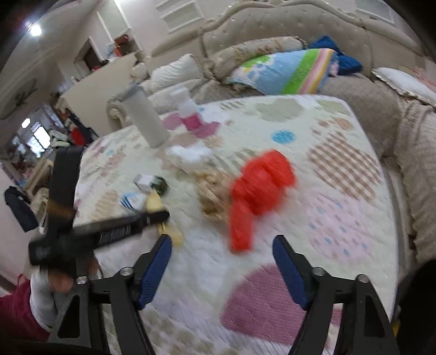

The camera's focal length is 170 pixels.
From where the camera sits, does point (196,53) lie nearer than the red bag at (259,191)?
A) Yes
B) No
B
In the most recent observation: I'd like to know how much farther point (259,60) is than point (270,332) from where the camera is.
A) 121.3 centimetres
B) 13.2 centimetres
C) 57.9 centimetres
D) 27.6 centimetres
C
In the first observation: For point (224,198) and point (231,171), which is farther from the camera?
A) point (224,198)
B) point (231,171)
B
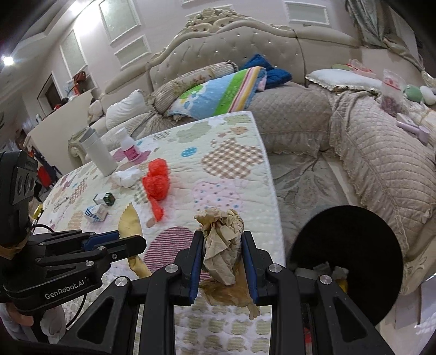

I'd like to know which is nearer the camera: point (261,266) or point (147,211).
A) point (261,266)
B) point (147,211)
A
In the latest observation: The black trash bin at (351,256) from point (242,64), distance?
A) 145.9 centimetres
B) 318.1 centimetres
A
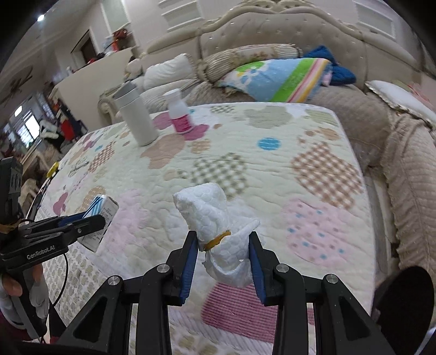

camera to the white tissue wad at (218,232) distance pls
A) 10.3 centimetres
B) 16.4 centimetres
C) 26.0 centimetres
A
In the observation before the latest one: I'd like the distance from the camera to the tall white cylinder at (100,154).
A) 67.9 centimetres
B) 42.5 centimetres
B
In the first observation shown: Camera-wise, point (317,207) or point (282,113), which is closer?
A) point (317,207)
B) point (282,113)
A
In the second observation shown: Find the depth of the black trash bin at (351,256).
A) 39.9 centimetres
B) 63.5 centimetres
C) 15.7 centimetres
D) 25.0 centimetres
D
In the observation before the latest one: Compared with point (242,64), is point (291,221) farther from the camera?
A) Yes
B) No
B
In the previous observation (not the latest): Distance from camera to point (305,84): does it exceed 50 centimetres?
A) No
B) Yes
B
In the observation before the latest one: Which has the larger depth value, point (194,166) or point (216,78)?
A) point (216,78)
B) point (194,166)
A
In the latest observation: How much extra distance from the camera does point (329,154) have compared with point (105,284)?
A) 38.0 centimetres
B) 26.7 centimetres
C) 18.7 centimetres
C
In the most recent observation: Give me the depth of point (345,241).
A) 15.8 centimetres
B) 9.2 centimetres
A
